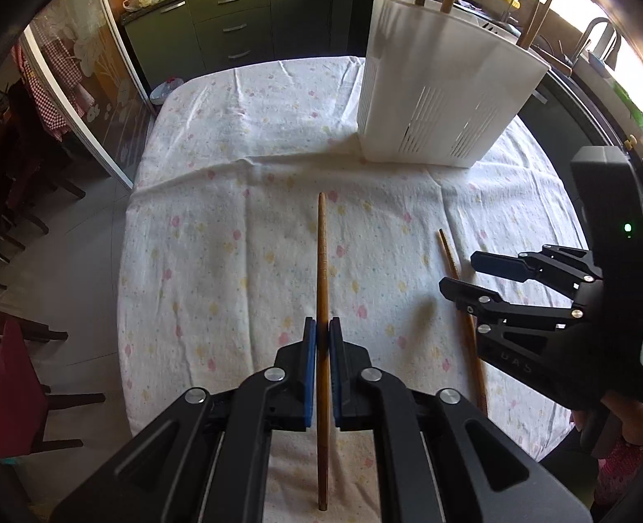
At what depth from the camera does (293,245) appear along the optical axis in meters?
0.195

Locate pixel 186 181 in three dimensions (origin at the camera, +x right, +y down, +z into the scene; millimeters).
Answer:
(-131, -78, 211)

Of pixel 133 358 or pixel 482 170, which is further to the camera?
pixel 482 170

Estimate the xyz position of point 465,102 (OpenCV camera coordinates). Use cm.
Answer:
(11.2, -12.4, 14.5)

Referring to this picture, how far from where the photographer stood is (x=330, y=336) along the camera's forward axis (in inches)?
4.24

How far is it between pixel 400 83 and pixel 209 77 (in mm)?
313

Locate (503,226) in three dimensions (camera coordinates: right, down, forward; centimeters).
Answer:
(18.9, -3.7, 21.2)

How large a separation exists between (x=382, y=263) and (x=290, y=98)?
0.224 m

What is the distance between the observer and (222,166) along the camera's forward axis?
0.709 feet

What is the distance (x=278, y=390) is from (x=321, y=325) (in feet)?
0.155

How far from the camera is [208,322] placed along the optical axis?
172 millimetres

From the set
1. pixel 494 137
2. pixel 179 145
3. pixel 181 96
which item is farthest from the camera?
pixel 181 96

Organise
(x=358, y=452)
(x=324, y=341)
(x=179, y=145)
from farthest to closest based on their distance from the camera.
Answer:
(x=179, y=145) > (x=358, y=452) > (x=324, y=341)

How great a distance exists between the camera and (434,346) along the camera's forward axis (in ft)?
0.568

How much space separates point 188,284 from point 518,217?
335 millimetres

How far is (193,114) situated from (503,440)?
37.5 centimetres

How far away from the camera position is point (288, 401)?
70mm

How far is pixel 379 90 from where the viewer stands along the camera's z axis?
0.147 metres

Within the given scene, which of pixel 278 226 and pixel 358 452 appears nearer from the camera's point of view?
pixel 358 452

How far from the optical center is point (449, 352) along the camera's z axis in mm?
171

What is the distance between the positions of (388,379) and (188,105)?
365 millimetres

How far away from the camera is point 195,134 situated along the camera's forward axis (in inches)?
9.31

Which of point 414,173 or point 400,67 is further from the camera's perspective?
point 414,173
